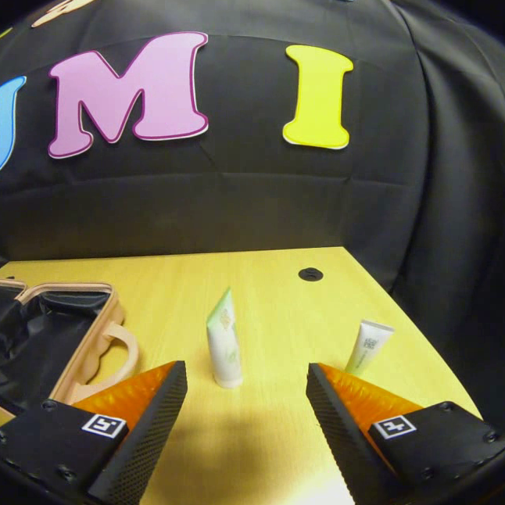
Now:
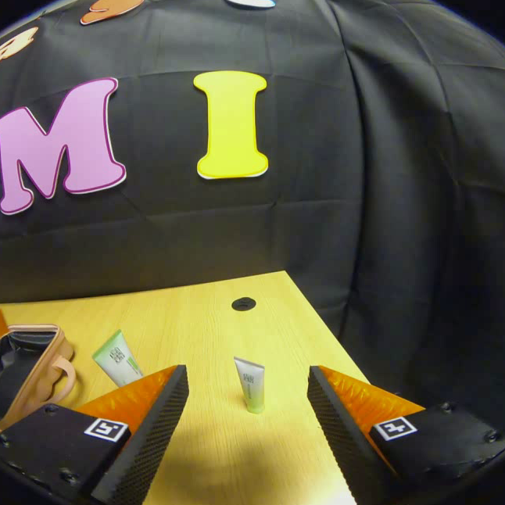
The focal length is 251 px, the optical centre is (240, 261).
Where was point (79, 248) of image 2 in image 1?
[136, 201]
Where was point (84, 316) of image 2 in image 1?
[131, 278]
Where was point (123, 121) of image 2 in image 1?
[209, 75]
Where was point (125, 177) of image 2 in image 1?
[206, 128]
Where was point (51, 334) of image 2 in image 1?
[99, 295]
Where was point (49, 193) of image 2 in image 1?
[114, 137]
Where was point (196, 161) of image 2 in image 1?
[282, 124]
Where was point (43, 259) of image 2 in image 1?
[89, 211]
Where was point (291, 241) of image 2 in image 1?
[354, 219]
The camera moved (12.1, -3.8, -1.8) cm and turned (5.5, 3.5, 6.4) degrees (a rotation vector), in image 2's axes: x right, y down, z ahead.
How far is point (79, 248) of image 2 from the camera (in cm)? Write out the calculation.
In image 1: (136, 201)
Lens distortion: too large to triangulate
Depth: about 53.1 cm
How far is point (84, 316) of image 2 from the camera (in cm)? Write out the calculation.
In image 1: (131, 278)
Lens distortion: too large to triangulate
Depth: about 54.1 cm
